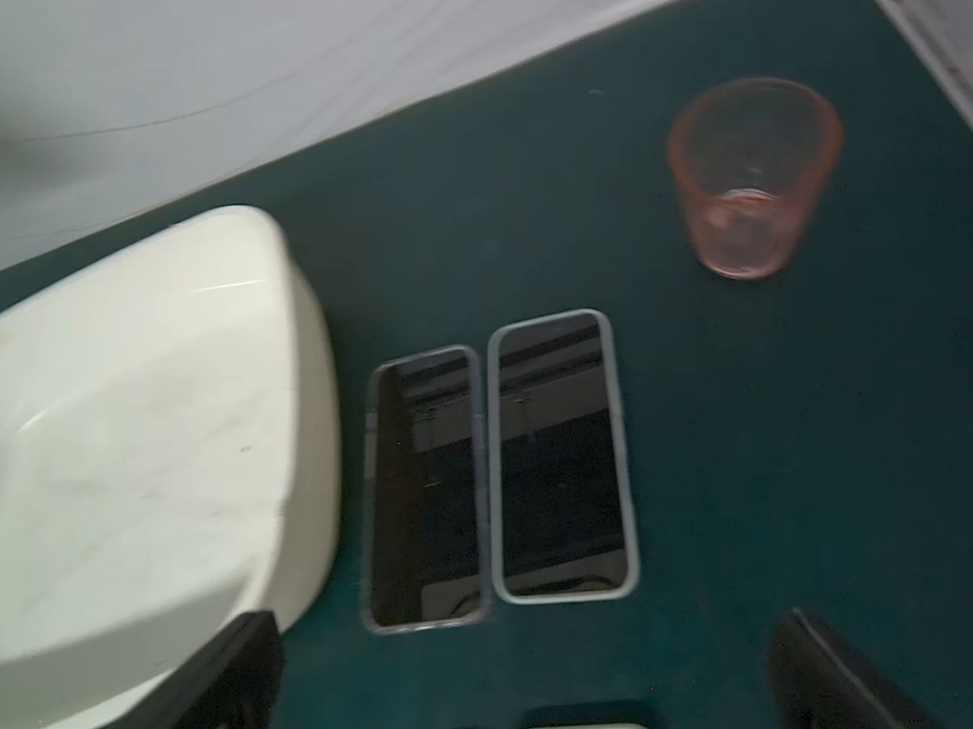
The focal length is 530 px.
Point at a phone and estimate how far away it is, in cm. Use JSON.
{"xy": [561, 496], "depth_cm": 28.6}
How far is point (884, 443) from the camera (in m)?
0.26
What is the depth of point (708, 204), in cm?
26.1
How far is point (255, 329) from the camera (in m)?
0.41
